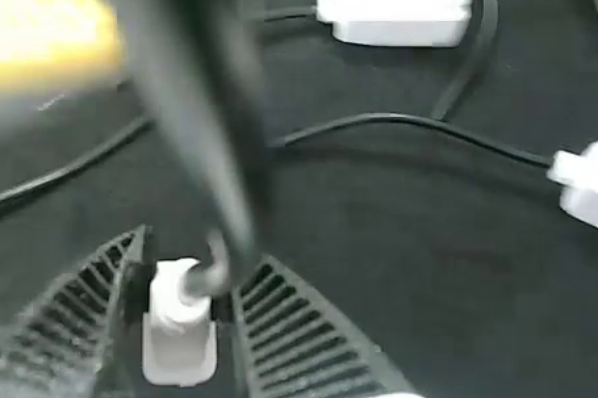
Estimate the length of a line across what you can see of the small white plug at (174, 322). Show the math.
Real span ≈ 1.5 cm
Edges: (142, 322), (216, 322)
Span in pixels = 216 − 142 = 74 px
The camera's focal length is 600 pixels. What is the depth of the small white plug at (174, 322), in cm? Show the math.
Depth = focal length × real span / span in pixels = 600 × 1.5 / 74 = 12.2 cm
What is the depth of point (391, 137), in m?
0.22
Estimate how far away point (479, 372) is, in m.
0.18
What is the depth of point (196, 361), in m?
0.12
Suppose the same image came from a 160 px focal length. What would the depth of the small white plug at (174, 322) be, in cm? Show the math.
Depth = focal length × real span / span in pixels = 160 × 1.5 / 74 = 3.2 cm
